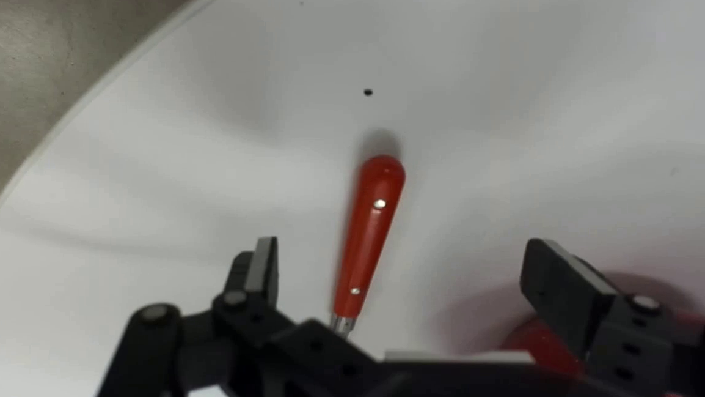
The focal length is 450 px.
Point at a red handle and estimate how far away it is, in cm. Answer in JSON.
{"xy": [372, 233], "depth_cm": 17.3}
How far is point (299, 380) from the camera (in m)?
0.088
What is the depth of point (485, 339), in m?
0.242
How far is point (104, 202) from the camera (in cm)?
18.2
